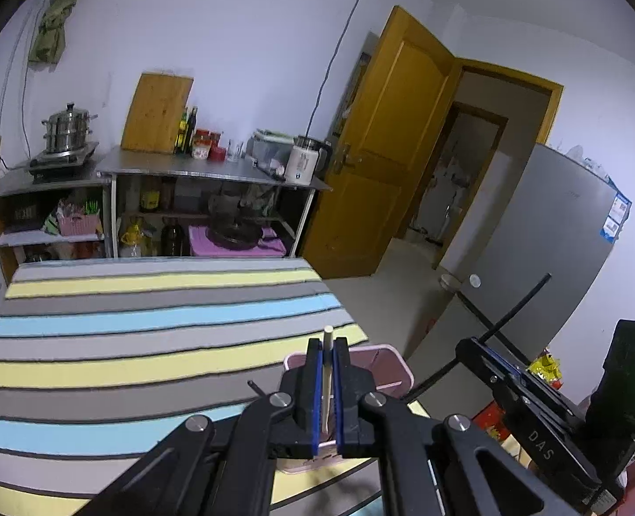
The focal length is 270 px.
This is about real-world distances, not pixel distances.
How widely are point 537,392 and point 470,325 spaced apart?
3.426 feet

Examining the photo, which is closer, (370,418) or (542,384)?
(370,418)

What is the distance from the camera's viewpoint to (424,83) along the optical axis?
4.510 ft

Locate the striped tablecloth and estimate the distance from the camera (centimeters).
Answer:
[131,325], 36.2 centimeters

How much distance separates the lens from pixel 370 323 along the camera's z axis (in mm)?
1701

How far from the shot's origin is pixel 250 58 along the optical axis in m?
1.180

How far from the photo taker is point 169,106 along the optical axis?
1.086m

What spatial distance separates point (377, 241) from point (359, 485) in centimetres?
189.3

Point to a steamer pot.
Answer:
[67,127]

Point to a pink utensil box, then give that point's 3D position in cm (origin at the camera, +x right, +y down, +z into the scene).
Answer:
(389, 361), at (9.0, 12.9, 31.5)

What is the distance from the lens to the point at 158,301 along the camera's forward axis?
43.1cm

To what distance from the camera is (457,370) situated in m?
1.069

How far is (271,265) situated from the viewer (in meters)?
0.655

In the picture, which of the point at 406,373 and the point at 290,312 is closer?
the point at 406,373

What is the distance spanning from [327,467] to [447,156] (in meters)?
3.729

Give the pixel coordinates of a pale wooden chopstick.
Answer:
(326, 369)

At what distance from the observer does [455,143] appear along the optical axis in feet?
10.002

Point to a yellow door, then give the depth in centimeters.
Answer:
(386, 149), 157.5 centimeters

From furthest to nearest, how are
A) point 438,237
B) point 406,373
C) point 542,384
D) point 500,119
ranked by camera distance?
point 438,237
point 500,119
point 406,373
point 542,384

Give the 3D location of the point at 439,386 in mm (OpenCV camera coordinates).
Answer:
(612, 639, 1152)

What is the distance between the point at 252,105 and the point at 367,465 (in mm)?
1644

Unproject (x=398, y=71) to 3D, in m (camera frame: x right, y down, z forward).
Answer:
(0.457, -1.095, 1.253)

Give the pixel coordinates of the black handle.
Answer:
[514,307]
